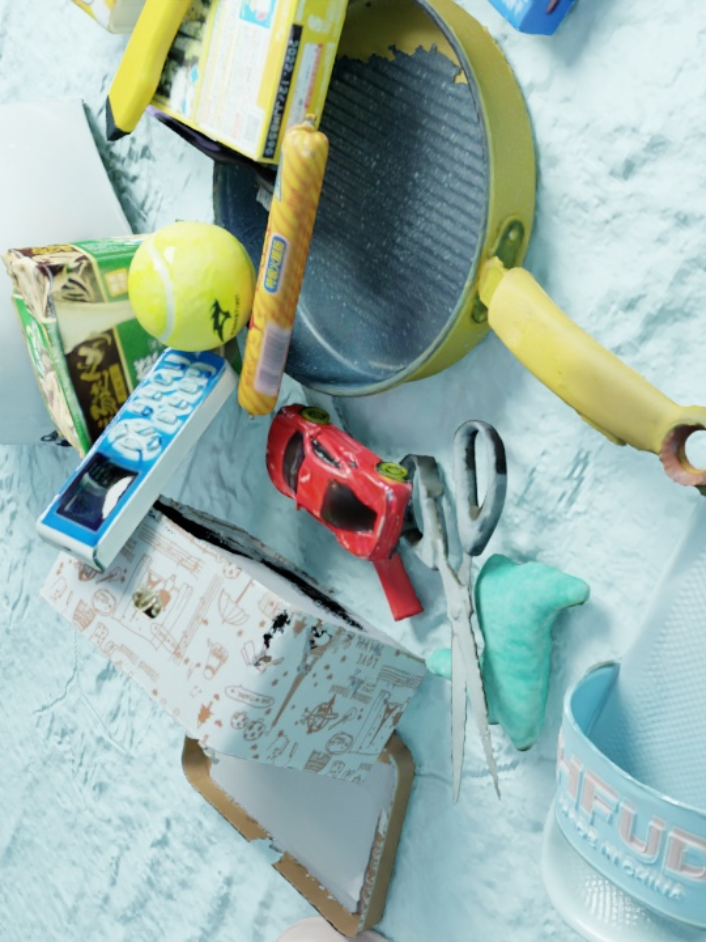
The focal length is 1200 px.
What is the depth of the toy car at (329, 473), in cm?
61.7
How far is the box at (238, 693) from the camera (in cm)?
66.9
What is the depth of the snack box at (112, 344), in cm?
67.7
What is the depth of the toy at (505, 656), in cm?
56.6
